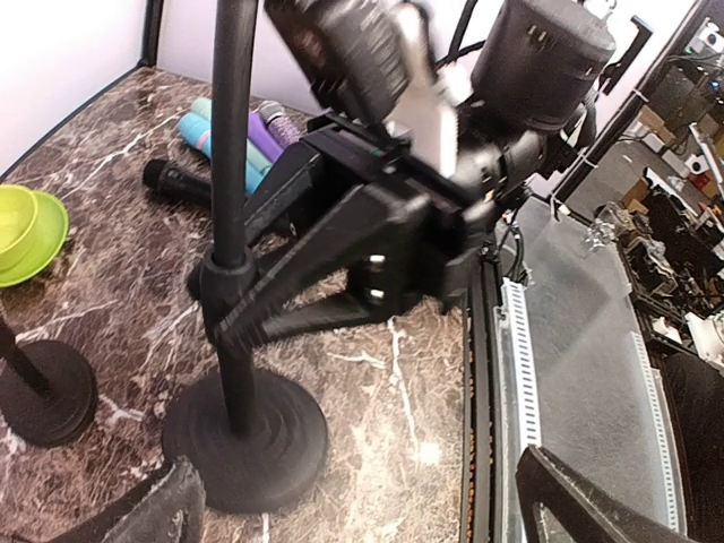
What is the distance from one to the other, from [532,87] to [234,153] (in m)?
0.127

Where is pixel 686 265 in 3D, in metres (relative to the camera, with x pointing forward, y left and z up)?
(2.552, -2.947, 0.070)

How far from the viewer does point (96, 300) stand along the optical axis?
14.26 inches

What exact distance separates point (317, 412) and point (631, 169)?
519.5cm

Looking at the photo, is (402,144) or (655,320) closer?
(402,144)

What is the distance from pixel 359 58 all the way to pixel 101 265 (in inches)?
16.30

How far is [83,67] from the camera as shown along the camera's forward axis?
19.93 inches

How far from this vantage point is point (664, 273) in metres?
2.420

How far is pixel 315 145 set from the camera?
0.161 m

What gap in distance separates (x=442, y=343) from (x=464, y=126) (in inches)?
14.19

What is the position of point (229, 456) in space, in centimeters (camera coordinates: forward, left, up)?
(20.1, 7.2, -10.6)

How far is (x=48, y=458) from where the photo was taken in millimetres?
250

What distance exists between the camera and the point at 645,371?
24.37 inches

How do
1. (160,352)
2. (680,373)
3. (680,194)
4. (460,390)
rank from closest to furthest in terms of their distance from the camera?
(160,352) < (460,390) < (680,373) < (680,194)

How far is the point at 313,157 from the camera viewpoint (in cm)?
16.0

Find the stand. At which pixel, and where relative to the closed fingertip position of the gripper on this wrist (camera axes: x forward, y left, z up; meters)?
[233, 169], offset (0.021, 0.039, 0.086)

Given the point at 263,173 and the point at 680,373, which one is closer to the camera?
the point at 263,173

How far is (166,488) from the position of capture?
0.074 metres
